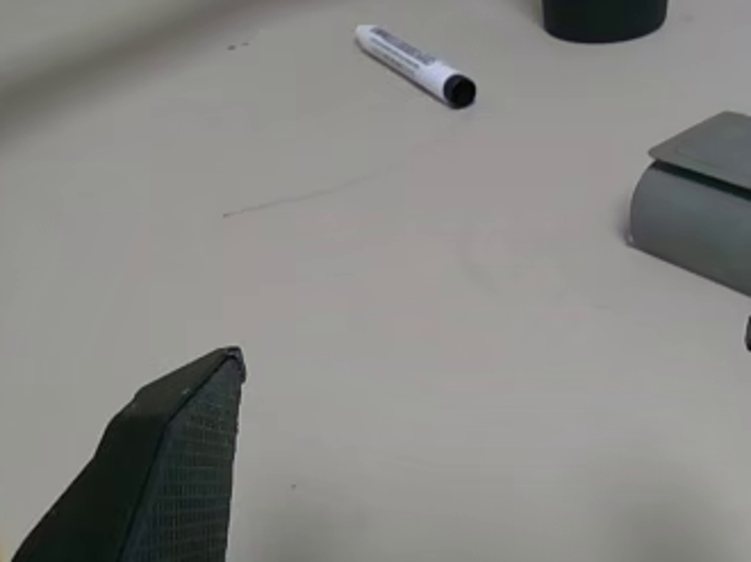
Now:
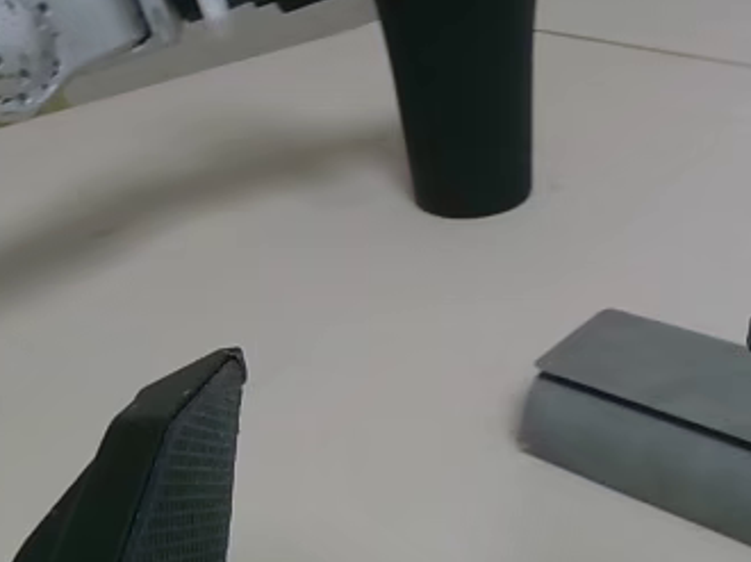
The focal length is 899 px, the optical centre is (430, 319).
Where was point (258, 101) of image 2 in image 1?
out of view
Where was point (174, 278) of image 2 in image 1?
[301, 86]
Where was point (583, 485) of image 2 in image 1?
[685, 277]
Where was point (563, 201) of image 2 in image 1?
[694, 30]
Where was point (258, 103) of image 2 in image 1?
out of view
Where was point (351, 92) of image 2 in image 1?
out of view
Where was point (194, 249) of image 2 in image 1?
[322, 62]
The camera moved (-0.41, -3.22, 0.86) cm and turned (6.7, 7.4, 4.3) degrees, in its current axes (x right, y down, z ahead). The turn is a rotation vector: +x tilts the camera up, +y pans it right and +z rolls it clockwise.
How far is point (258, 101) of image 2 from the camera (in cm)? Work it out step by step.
Match in image 1: out of view, so can't triangulate
Depth by eye: about 58.0 cm
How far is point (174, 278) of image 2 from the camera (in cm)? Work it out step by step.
Match in image 1: (301, 86)
Lens distortion: small
Corrected for the turn = (301, 86) rotated by (-6.7, -7.4, -4.3) degrees = (170, 205)
Parallax in y = 205 - 278 = -73 px
Pixels from centre = 205 - 319 = -114 px
Depth = (focal length * move down - pixels from centre * move ahead) / parallax = (899 * (-3.22) - (-114) * 0.86) / (-73) = (-2894.78 - (-98.04)) / (-73) = -2796.74 / (-73) = 38.3 cm
